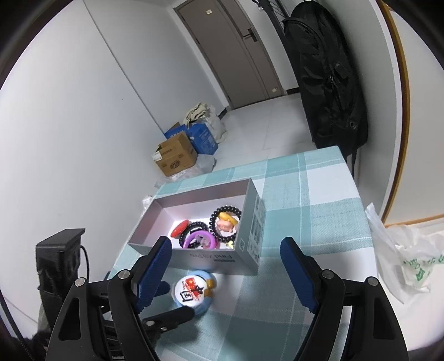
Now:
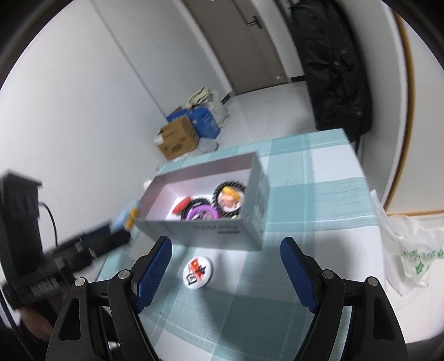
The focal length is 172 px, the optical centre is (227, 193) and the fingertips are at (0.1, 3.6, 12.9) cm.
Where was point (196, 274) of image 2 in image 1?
[192, 293]
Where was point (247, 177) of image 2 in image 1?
[243, 203]
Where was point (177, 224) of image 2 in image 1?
[175, 251]
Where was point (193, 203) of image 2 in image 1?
[191, 227]
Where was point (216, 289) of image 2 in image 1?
[214, 311]
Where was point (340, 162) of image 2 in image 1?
[335, 182]
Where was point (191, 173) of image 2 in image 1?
[188, 198]
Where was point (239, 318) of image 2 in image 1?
[236, 338]
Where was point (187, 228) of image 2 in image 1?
[184, 255]
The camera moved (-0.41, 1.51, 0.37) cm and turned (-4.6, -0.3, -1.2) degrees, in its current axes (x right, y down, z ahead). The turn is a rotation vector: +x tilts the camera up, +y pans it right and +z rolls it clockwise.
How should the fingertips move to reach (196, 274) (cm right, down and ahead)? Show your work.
Same point in image 1: (192, 293)
Lens distortion: too large to triangulate
Depth by eye ≈ 17.7 cm
Right of the camera ≈ -3.4 cm
Down from the camera ≈ 9.2 cm
From the fingertips = (right, down, depth) - fingertips = (-3.4, 9.2, 17.7) - (0.1, 3.6, 12.9) = (-3.5, 5.6, 4.8) cm
Between the fingers? no
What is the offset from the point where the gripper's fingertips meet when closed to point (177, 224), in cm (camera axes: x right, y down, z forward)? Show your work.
Same point in image 1: (175, 251)
Lens distortion: too large to triangulate
Depth by eye ≈ 17.4 cm
Right of the camera ≈ -5.2 cm
Down from the camera ≈ 3.3 cm
From the fingertips = (right, down, depth) - fingertips = (-5.2, 3.3, 17.4) - (0.1, 3.6, 12.9) = (-5.3, -0.3, 4.5) cm
Between the fingers? no
